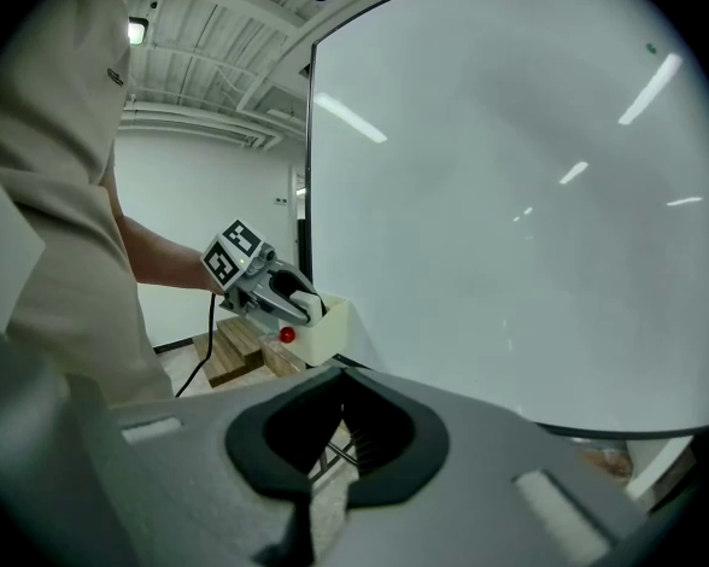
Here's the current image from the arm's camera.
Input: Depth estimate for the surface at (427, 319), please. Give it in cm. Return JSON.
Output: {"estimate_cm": 27.3}
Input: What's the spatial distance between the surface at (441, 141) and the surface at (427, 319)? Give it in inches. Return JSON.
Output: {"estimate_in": 10.4}
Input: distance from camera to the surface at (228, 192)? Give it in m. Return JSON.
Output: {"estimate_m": 1.834}
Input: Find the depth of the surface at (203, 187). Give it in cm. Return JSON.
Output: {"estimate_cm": 158.7}
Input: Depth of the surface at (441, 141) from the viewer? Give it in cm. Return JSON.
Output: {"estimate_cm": 20.9}
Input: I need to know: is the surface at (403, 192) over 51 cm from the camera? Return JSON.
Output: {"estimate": false}
